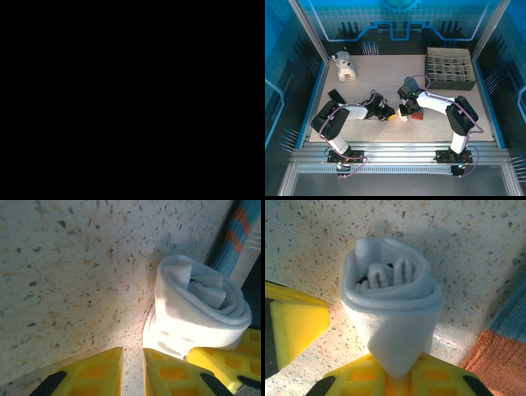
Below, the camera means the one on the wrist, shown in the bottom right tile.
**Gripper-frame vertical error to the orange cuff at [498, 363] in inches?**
Down: 0.3 inches.

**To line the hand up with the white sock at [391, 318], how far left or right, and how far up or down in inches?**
Left: 0.1 inches / up: 1.4 inches.

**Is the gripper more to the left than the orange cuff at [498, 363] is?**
Yes.

